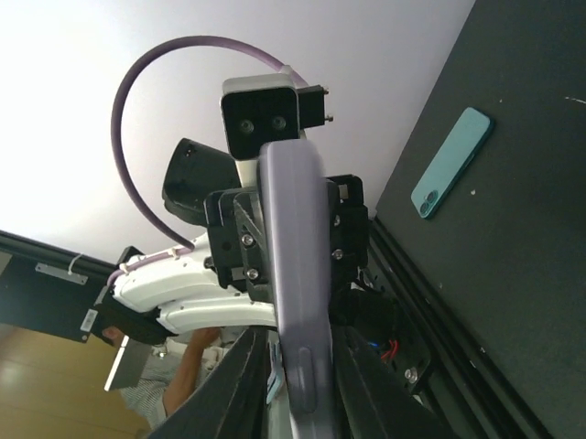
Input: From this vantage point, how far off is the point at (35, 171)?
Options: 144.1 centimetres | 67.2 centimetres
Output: 67.2 centimetres
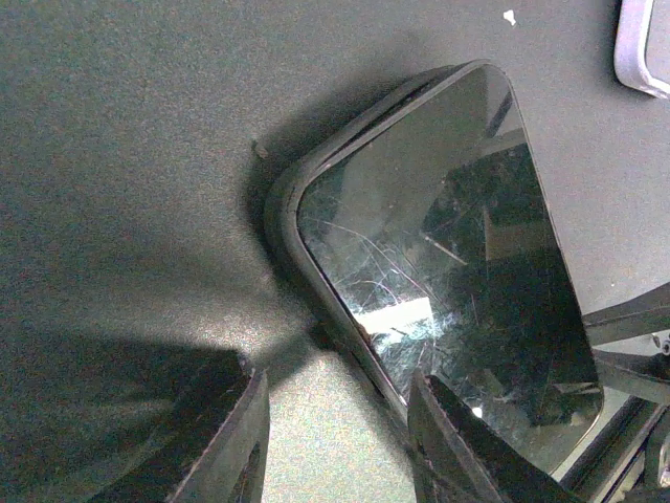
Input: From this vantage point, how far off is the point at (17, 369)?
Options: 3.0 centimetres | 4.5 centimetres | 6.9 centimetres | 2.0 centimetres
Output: 6.9 centimetres
